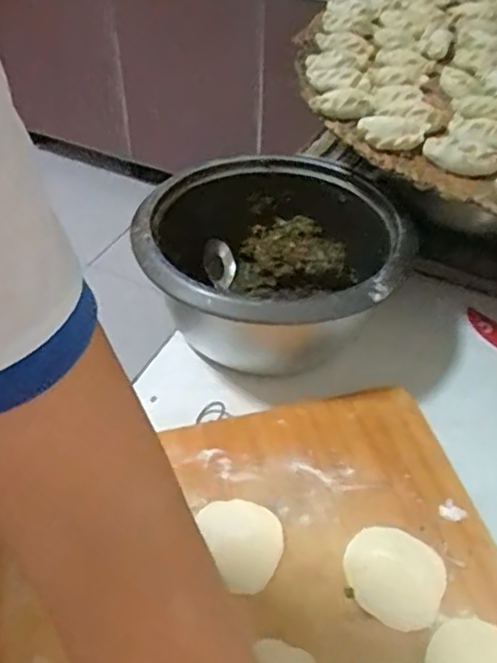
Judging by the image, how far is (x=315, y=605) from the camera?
1.530 ft

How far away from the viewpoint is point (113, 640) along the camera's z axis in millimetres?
277

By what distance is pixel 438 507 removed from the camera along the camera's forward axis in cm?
51.4

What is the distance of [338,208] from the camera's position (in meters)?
0.708

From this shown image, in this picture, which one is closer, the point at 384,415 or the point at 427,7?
the point at 384,415

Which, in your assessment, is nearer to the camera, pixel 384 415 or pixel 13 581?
pixel 13 581

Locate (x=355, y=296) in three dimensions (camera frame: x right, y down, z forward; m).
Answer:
(0.088, -0.029, 0.553)

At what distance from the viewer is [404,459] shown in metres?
0.549

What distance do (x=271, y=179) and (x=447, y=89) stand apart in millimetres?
198

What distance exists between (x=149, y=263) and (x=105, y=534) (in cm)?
34.7

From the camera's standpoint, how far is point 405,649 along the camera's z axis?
444 mm

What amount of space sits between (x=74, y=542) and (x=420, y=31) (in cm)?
67.0

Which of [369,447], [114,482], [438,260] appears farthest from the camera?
[438,260]

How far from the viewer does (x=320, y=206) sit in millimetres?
722

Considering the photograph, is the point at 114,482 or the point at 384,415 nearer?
the point at 114,482

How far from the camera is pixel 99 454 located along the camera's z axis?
26.7 centimetres

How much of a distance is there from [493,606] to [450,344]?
279 millimetres

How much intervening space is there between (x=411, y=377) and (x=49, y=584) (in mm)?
467

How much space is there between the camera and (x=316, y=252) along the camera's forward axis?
0.713 metres

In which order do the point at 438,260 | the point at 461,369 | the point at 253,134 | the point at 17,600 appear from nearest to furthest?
the point at 17,600 < the point at 461,369 < the point at 438,260 < the point at 253,134

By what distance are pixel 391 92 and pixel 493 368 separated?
28.2 centimetres

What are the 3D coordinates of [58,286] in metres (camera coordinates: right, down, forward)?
(-0.068, -0.016, 0.236)

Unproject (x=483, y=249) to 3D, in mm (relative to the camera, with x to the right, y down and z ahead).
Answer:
(240, -84, 688)
